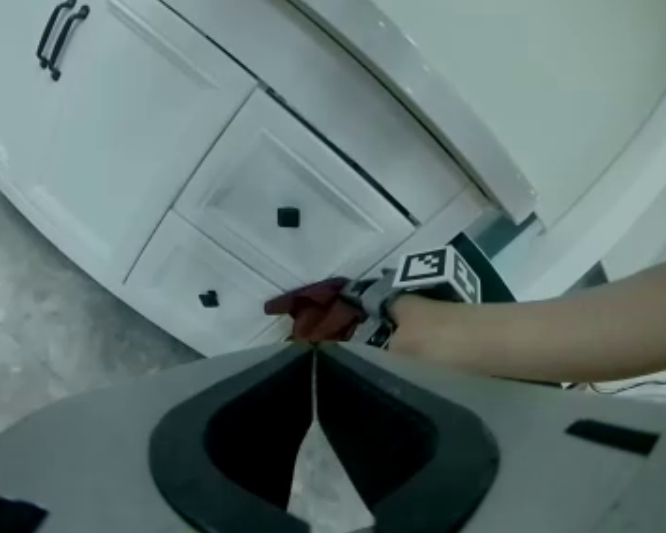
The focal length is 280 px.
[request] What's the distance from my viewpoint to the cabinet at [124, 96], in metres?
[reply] 0.276 m
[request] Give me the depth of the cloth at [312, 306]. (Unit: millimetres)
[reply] 448 mm
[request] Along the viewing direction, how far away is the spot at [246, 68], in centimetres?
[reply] 27.1 cm
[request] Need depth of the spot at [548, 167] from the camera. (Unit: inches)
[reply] 37.2 in
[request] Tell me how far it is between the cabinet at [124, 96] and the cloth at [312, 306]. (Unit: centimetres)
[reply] 41.4 cm
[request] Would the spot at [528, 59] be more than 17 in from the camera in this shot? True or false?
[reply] True
